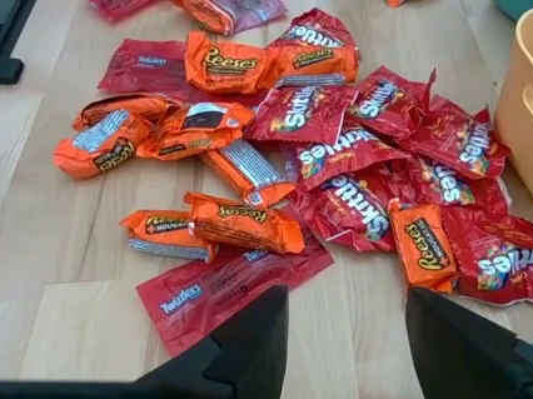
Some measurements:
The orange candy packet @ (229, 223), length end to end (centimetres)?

Best guess, 7.1 centimeters.

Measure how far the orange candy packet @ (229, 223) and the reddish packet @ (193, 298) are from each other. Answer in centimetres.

I'd say 4.9 centimeters.

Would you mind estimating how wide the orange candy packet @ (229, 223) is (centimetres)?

Best guess: 2.5 centimeters.

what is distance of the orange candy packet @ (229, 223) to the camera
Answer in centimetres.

The depth is 23.9 centimeters.

